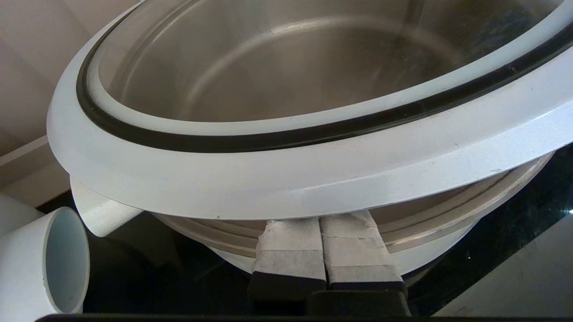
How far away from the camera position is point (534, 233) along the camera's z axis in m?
0.24

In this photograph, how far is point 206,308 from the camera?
24.2 centimetres

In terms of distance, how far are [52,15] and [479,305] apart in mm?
484

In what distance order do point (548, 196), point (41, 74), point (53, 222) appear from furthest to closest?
point (41, 74), point (548, 196), point (53, 222)

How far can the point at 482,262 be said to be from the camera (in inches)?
9.27

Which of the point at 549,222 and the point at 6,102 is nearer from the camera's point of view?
the point at 549,222

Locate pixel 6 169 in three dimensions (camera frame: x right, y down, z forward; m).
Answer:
(-0.331, 0.005, 0.340)

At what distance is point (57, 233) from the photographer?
20.0 centimetres

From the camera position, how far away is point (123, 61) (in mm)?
191

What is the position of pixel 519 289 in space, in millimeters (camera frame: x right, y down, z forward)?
(179, 96, 221)

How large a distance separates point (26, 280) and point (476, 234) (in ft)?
1.07

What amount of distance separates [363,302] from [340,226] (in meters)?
0.03

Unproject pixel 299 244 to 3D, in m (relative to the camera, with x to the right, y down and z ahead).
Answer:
(0.003, 0.023, 0.082)

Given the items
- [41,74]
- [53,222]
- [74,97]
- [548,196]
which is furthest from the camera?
[41,74]

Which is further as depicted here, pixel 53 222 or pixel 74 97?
pixel 53 222

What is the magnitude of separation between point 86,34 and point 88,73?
0.23 meters

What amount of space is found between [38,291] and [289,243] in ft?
0.59

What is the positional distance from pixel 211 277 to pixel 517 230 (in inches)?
10.41

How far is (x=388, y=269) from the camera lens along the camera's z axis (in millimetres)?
76

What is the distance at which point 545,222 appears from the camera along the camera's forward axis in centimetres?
24.3

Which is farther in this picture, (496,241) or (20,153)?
(20,153)

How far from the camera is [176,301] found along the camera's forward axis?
0.818ft

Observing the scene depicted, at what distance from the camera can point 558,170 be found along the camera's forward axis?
0.863ft
